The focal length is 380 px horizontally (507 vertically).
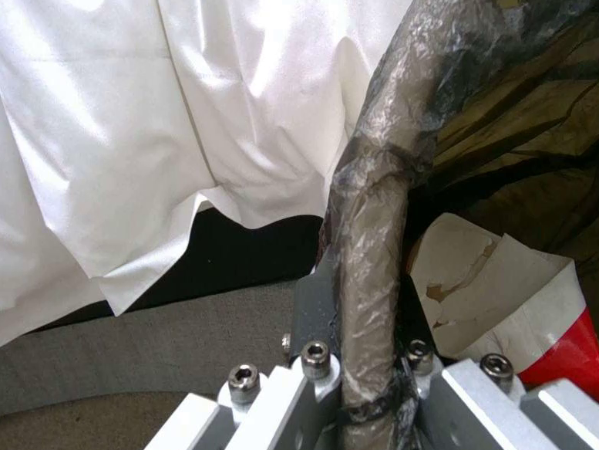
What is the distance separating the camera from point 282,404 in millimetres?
85

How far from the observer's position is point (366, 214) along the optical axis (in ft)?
0.333

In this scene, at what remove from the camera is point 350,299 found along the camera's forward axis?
0.099m

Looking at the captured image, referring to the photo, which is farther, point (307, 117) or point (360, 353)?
point (307, 117)

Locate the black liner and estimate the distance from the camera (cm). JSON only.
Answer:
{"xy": [368, 263], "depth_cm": 9.8}

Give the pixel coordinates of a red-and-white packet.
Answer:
(535, 319)

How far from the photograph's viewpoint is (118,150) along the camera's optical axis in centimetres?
28.8

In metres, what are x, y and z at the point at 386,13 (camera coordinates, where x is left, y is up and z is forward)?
(-0.054, 0.098, 0.232)

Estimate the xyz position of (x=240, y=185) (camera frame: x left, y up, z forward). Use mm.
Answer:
(53, 27, 349)

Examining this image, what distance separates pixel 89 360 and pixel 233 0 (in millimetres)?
511

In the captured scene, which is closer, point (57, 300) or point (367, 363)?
point (367, 363)

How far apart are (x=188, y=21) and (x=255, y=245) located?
0.211 meters

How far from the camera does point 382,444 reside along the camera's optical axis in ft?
0.297

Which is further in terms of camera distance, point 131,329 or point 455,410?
point 131,329

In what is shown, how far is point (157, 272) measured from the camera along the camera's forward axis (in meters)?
0.332

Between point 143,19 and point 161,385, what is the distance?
0.457m

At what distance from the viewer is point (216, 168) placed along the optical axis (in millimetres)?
343

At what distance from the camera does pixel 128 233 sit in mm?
317

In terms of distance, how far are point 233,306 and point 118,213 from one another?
222 mm
